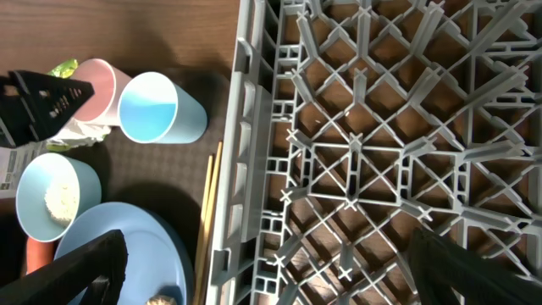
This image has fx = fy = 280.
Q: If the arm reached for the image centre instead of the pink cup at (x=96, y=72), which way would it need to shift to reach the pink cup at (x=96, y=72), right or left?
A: left
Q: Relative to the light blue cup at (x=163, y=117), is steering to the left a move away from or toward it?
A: toward
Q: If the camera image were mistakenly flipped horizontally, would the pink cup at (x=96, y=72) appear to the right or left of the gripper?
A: right
